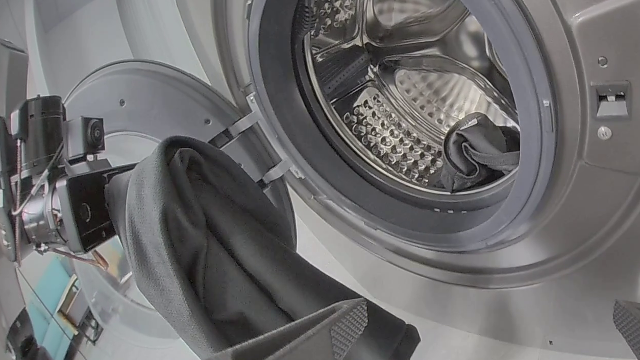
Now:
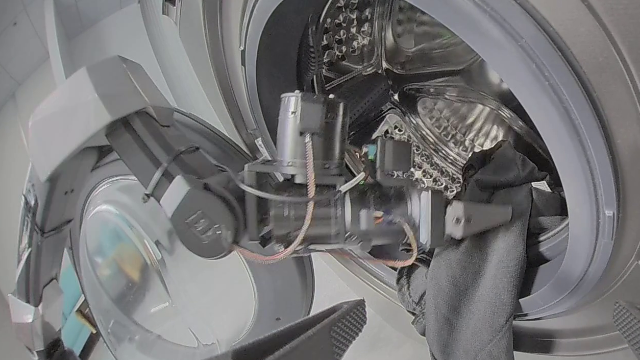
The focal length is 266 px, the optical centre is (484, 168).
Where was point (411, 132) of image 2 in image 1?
[389, 104]
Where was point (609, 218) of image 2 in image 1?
[547, 108]
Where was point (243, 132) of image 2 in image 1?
[235, 90]
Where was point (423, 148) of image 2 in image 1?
[400, 119]
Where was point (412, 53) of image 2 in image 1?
[391, 27]
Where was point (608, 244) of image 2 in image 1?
[552, 138]
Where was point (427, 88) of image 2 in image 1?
[405, 59]
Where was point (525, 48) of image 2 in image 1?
out of view
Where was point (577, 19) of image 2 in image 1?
out of view
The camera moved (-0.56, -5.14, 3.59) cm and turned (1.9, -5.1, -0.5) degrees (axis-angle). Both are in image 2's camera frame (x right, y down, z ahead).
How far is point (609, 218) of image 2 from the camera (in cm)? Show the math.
In image 1: (547, 108)
Lens distortion: too large to triangulate
Depth ≈ 11.4 cm
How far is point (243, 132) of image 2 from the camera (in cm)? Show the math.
In image 1: (235, 90)
Lens distortion: too large to triangulate
Depth ≈ 25.6 cm
